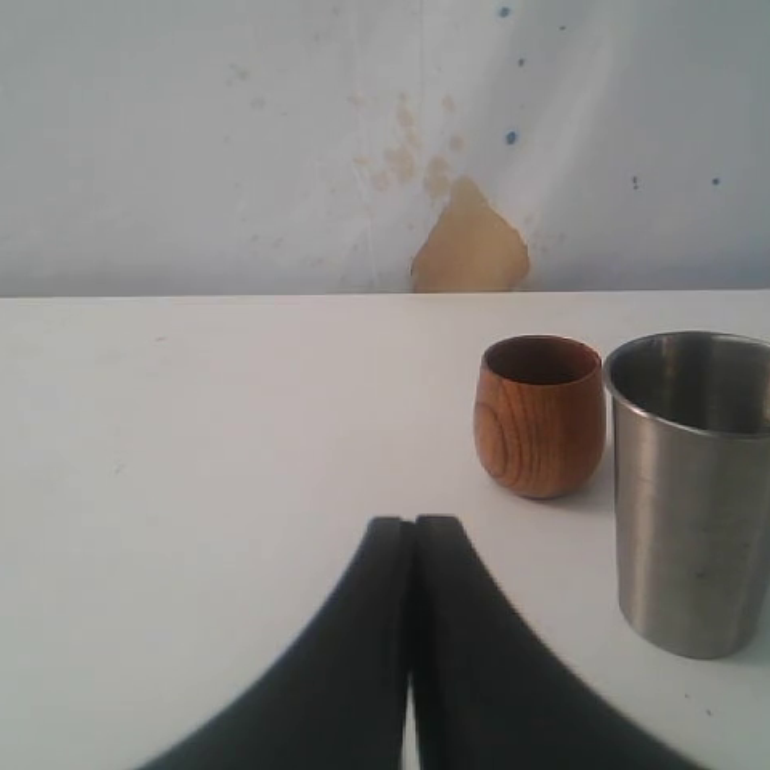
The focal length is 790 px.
Determine the left-right offset of the brown cup at pixel column 539, row 408 from the fingertips. Tell me briefly.
Answer: 0.070 m to the right, approximately.
How far forward is the brown cup at pixel column 539, row 408, measured from the fingertips along where the gripper points? Tell me briefly.
Answer: 0.267 m.
